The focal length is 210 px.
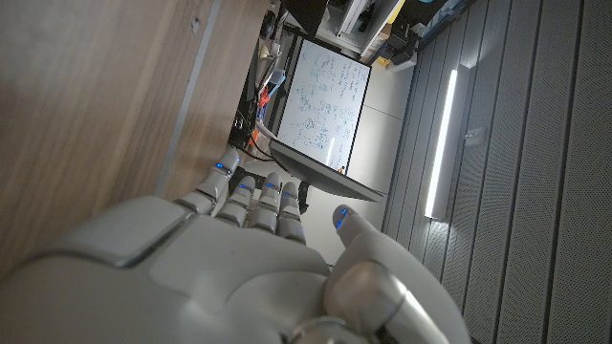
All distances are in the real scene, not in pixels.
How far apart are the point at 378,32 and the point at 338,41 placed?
16.69 inches

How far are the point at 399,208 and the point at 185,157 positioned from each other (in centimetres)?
225.0

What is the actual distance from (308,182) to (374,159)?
1942mm

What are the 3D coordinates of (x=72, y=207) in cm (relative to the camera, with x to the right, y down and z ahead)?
(-14.9, 1.8, 13.8)

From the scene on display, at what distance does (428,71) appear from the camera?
227.3 cm

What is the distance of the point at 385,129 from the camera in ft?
8.117

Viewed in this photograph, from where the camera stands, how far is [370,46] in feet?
7.223

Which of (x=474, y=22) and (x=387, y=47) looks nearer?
(x=474, y=22)

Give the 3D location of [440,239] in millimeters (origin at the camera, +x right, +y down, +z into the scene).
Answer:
(1072, 446, 1640)

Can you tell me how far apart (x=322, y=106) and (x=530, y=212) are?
1641 mm

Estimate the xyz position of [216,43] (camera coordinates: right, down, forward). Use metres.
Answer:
(-0.117, -0.169, 0.290)

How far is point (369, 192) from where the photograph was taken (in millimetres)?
628

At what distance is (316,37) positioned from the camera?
223.1cm

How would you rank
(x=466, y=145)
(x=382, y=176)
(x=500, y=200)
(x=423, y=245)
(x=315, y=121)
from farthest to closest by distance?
(x=382, y=176)
(x=315, y=121)
(x=423, y=245)
(x=466, y=145)
(x=500, y=200)

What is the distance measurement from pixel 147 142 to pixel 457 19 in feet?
9.274

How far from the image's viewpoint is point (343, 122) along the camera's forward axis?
7.067ft

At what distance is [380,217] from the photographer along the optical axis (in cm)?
240.0

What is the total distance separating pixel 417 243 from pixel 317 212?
3.147 ft

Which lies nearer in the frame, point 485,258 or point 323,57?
point 485,258

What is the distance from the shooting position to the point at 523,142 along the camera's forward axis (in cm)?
125.8

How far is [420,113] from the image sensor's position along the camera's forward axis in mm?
2240

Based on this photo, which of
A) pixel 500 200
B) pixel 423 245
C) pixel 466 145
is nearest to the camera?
pixel 500 200

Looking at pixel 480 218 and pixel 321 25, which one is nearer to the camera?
pixel 480 218
